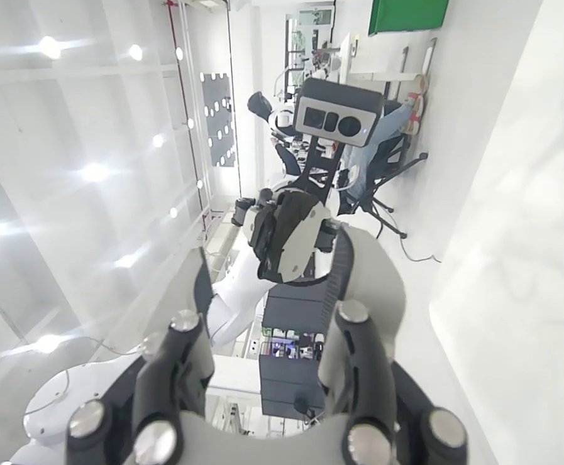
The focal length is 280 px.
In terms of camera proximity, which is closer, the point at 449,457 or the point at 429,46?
the point at 449,457

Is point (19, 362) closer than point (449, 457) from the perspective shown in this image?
No

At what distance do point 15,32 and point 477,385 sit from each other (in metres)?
4.888

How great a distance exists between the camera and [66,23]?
11.953 ft

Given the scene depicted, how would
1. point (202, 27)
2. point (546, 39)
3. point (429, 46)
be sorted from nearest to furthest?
point (546, 39) → point (429, 46) → point (202, 27)

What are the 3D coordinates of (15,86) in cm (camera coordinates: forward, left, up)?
(310.1, 304.4, 165.3)

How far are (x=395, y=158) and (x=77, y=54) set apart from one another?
4360 mm

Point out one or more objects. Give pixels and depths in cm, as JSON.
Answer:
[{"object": "green bin", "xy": [409, 12], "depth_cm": 204.4}]

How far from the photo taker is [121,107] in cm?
451.9

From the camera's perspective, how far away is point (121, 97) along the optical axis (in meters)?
4.513

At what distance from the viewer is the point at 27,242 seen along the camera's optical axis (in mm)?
3256

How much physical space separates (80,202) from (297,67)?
4.953 m

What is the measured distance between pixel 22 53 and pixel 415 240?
464.9 cm

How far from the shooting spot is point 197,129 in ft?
21.691

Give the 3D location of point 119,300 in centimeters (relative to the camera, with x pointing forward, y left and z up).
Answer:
(459.0, 281.4, -117.7)

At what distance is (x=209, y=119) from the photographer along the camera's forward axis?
6747mm

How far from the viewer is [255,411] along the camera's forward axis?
5348 millimetres

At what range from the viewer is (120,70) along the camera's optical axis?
14.541 feet
